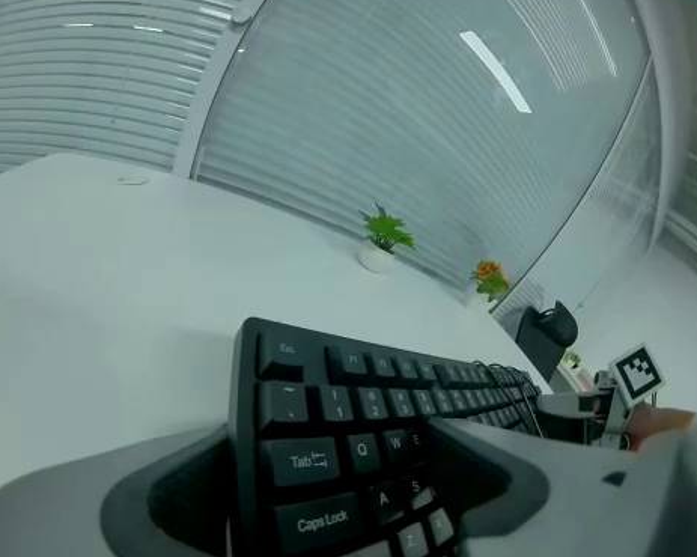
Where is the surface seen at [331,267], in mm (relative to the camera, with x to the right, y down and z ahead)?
(-23, -16, 316)

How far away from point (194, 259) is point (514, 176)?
29.33 inches

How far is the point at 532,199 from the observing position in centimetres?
60.3

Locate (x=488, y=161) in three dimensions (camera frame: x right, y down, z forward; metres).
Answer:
(0.346, -0.299, 0.504)

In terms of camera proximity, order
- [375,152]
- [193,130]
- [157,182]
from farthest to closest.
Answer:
[375,152] → [193,130] → [157,182]

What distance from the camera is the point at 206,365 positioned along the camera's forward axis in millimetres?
110

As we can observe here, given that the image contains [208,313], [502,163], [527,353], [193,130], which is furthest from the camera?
[527,353]

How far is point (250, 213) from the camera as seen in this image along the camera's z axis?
1.077 feet

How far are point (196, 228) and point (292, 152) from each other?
0.812ft

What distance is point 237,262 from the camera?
0.695 feet

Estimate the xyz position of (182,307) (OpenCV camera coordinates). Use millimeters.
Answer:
(-114, 17, 133)

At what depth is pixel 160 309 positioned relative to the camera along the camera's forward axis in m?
0.121

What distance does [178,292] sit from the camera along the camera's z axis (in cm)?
14.2

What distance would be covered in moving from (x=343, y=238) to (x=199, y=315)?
0.350m

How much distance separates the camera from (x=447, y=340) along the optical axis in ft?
1.072

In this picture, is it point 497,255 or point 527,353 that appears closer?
point 497,255

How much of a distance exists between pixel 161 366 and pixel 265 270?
146mm

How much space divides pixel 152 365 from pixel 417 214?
56.0 centimetres

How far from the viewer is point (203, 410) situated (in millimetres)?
88

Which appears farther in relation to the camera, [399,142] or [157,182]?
[399,142]

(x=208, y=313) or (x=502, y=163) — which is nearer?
(x=208, y=313)

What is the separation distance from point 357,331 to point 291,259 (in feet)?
0.403

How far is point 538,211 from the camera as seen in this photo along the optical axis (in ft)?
2.093
